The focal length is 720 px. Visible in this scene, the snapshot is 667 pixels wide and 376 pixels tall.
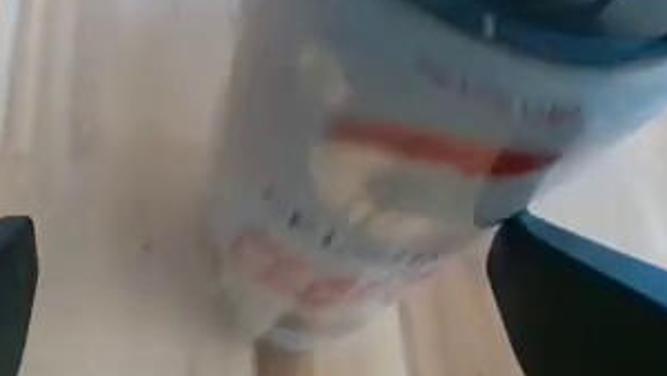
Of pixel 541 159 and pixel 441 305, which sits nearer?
pixel 541 159

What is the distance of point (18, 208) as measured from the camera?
203 mm

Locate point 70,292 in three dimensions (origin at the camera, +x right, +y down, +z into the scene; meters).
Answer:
(-0.074, 0.030, 0.197)

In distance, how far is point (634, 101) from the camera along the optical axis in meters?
0.090

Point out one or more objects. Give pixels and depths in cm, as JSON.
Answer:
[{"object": "can", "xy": [481, 54], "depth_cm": 8.3}]

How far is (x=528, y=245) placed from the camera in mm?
102

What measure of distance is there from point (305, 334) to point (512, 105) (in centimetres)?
11.1

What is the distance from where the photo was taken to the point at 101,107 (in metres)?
0.223

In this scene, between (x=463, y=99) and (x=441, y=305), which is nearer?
(x=463, y=99)

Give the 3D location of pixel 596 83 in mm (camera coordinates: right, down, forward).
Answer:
(28, -12, 85)

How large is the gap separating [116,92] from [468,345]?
13.1cm

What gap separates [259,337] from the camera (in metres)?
0.202

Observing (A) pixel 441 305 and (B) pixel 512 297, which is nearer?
(B) pixel 512 297

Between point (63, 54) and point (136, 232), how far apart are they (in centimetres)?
6.9

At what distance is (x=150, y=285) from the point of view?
0.204m

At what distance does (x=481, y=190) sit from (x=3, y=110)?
6.55 inches

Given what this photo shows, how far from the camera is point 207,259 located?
0.695 feet

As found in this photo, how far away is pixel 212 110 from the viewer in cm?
23.3
